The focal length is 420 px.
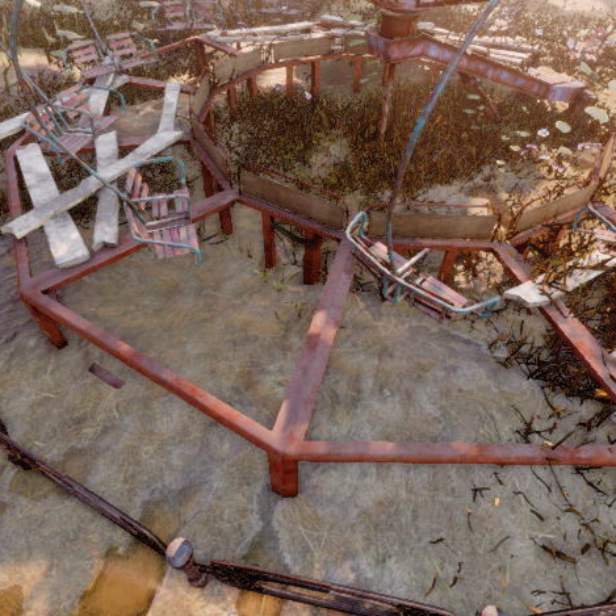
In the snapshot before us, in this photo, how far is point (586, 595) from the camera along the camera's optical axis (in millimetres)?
3433

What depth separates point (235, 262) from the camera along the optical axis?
6.50 m

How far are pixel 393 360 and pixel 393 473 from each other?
3.94ft

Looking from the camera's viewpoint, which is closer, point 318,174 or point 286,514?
point 286,514

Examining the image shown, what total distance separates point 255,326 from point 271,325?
20 cm

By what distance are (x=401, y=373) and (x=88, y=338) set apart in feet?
10.5

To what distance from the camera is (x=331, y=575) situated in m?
3.64

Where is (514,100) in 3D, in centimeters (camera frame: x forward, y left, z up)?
(871, -451, 456)

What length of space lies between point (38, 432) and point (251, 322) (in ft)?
8.02

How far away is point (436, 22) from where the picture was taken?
11518mm

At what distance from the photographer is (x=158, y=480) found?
13.4ft

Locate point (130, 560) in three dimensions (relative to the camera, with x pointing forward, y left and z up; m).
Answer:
(3.69, 1.46, -2.05)

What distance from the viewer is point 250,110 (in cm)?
814

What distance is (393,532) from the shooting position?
3.82 m

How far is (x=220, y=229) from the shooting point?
6.99 meters

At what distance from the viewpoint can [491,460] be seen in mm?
3345

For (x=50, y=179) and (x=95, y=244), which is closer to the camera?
(x=95, y=244)

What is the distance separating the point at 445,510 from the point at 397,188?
3.05 m

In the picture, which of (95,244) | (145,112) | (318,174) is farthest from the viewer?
(145,112)

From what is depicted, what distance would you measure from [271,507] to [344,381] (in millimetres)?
1435

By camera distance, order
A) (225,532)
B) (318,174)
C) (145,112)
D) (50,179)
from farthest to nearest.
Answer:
(145,112) → (318,174) → (50,179) → (225,532)

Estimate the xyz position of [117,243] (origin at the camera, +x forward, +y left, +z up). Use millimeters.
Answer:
(4846, 2183, 758)

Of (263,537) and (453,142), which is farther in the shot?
(453,142)
